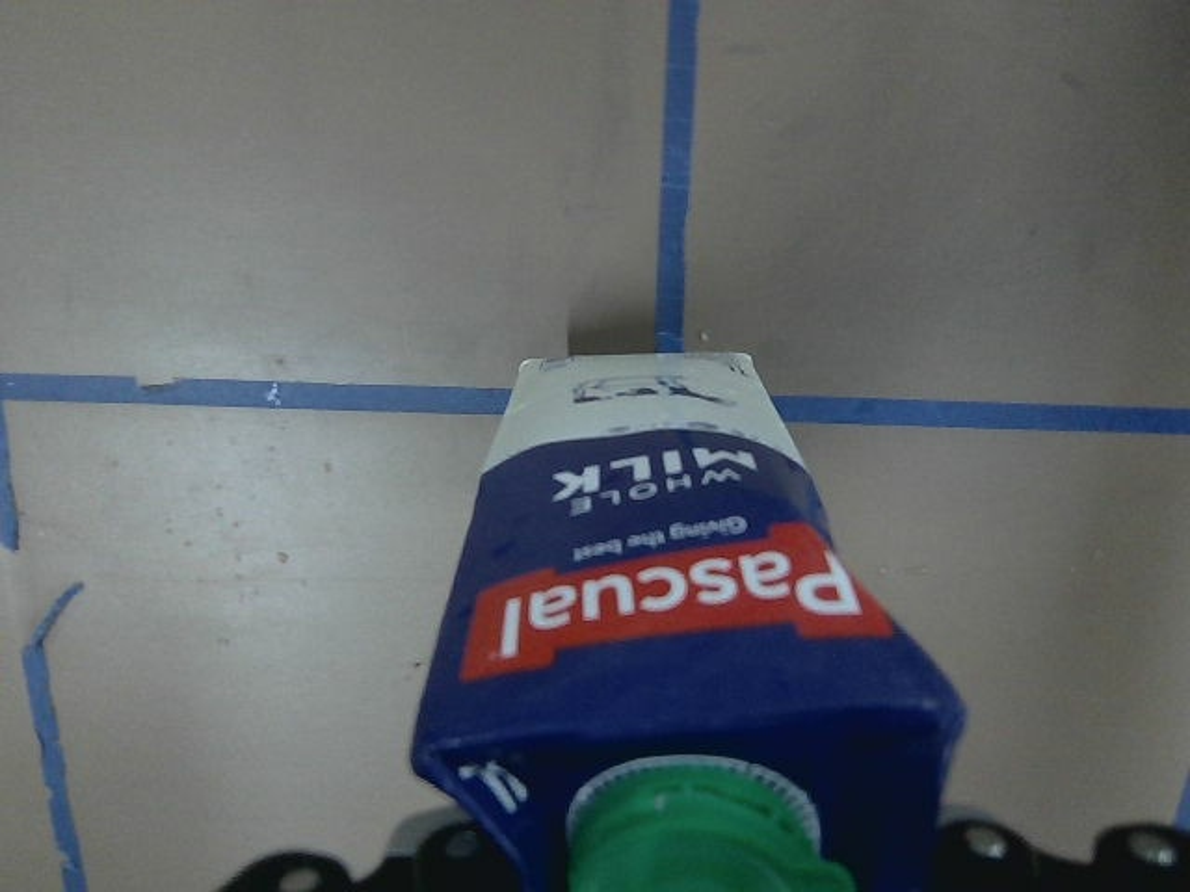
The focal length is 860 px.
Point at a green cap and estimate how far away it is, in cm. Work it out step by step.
Location: (672, 822)
Edge pixels: (569, 824), (817, 824)
Size in pixels = 817 − 569 = 248 px
Real size ≈ 3.3 cm
Distance = focal length × real size ÷ size in pixels = 860 × 3.3 ÷ 248 = 11.4 cm
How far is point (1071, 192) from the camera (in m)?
0.295
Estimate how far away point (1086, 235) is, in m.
0.299
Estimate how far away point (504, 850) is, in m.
0.114
